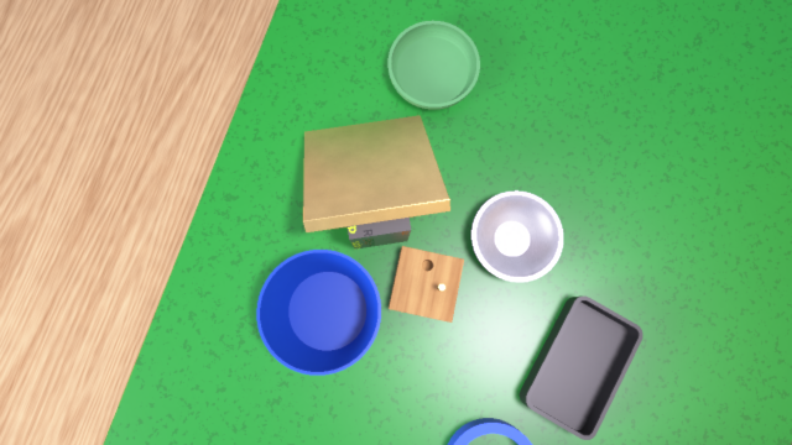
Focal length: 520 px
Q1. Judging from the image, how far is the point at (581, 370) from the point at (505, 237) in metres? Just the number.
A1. 0.164

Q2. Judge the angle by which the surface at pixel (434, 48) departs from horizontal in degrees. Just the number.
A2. 0

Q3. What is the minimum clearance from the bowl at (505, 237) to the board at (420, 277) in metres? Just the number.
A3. 0.014

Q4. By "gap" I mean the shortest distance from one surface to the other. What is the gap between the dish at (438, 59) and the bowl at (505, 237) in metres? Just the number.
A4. 0.116

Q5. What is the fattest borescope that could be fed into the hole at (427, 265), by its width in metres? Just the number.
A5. 0.013

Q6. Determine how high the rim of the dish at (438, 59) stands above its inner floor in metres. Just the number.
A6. 0.019

